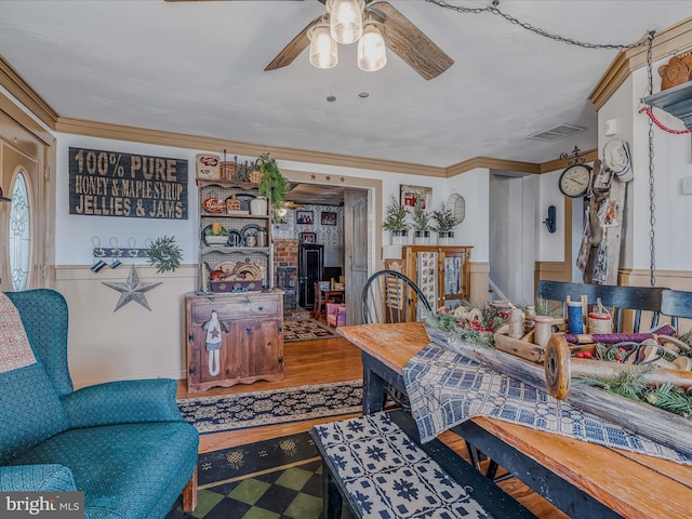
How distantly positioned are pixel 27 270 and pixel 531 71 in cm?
389

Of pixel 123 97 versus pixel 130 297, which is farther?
pixel 130 297

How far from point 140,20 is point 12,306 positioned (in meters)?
1.49

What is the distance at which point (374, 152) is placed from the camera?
4113 millimetres

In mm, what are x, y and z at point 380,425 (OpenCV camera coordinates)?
(136, 662, 1413)

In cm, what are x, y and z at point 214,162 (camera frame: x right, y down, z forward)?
(-127, -93, 342)

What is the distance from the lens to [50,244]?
305cm

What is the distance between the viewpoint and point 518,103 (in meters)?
2.77

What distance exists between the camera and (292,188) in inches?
212

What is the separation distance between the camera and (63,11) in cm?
174

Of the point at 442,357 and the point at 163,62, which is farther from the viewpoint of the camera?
the point at 163,62

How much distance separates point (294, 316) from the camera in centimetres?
673

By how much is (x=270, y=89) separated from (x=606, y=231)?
253 centimetres

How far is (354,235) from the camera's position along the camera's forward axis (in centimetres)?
515

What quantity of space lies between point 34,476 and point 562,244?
5.01 m

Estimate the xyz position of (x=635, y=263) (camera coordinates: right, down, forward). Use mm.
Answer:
(1779, 23, 2178)

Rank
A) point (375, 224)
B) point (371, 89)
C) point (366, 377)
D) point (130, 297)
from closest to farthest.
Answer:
1. point (366, 377)
2. point (371, 89)
3. point (130, 297)
4. point (375, 224)

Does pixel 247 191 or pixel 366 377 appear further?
pixel 247 191

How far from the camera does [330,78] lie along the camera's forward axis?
239cm

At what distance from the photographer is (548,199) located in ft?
15.0

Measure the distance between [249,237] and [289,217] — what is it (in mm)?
4019

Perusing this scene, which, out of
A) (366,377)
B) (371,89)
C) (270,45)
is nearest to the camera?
(366,377)

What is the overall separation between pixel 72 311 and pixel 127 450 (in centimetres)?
250
